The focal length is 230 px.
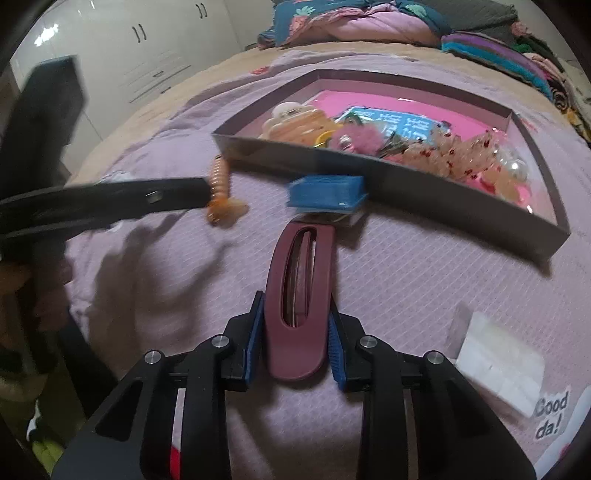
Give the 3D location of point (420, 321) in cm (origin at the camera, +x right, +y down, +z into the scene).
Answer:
(6.5, 4.0, 9.7)

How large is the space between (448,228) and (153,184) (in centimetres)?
17.6

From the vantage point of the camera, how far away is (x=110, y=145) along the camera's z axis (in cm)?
55.5

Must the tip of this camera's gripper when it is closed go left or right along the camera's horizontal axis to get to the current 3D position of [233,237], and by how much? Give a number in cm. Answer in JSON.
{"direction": "left", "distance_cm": 4.3}

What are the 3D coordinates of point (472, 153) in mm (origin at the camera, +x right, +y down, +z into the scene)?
(115, -58, 103)

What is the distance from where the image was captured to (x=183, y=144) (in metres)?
0.28

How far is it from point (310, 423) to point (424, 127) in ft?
0.87

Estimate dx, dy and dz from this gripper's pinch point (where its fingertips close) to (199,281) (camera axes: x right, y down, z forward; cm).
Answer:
(-6.3, -1.1, 1.0)

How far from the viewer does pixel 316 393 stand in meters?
0.09

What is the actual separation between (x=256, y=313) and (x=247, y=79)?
0.48 meters

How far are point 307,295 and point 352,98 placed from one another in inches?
11.19

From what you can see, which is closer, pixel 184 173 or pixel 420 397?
pixel 420 397

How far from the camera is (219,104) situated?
1.103ft

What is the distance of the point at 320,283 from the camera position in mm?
109

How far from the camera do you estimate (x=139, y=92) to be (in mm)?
1360

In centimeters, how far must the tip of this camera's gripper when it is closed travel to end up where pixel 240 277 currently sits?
3.7

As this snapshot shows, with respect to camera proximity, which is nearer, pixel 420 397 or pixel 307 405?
pixel 420 397

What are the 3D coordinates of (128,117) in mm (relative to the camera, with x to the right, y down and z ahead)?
(-1477, -1124, 1391)

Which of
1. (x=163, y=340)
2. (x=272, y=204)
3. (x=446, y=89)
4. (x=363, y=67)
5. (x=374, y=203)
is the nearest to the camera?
(x=163, y=340)

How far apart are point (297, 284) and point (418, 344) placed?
70mm

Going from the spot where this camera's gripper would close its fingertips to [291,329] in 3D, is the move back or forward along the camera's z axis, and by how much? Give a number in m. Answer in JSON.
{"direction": "back", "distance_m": 0.030}

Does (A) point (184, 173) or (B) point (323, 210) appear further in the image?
(A) point (184, 173)

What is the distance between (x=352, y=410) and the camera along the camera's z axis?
8.1 cm

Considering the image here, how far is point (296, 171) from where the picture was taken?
0.17 m

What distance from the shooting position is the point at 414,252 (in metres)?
0.12

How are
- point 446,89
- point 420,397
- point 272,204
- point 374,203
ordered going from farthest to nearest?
point 446,89
point 272,204
point 374,203
point 420,397

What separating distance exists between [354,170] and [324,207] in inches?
1.32
